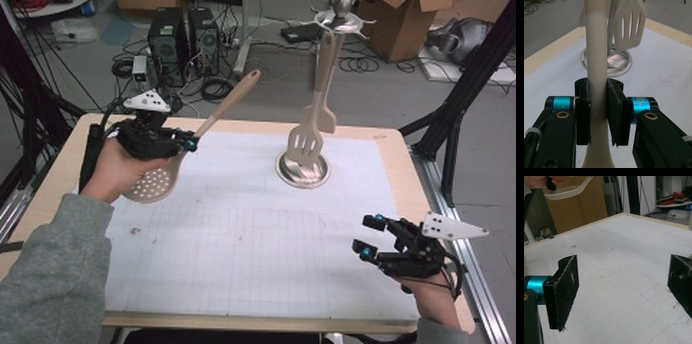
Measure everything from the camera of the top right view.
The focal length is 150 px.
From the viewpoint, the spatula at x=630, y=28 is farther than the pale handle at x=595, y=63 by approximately 24 cm.
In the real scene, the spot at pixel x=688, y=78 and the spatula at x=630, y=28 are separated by 23 cm, point to point.
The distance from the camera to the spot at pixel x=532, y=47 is 135 cm.
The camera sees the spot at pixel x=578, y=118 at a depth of 7 cm.
